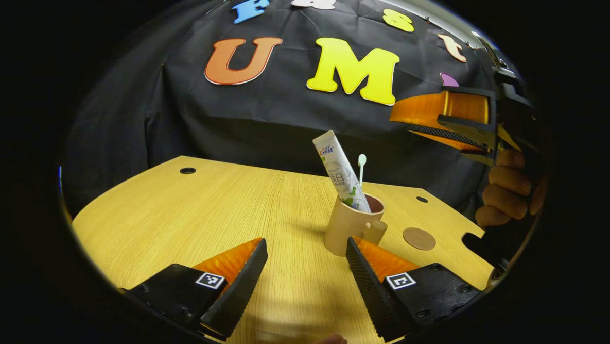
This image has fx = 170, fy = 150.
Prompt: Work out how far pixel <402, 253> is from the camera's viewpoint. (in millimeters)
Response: Roughly 225 millimeters.

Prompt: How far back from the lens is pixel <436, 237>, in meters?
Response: 0.268 meters.

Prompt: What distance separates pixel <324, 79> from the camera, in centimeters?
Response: 49.6 centimeters, roughly.

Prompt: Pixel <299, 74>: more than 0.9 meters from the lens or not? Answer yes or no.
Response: No

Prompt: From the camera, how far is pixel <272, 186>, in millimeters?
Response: About 425 millimeters from the camera.

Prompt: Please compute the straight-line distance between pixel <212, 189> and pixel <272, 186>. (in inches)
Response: Straight line: 6.1 inches.

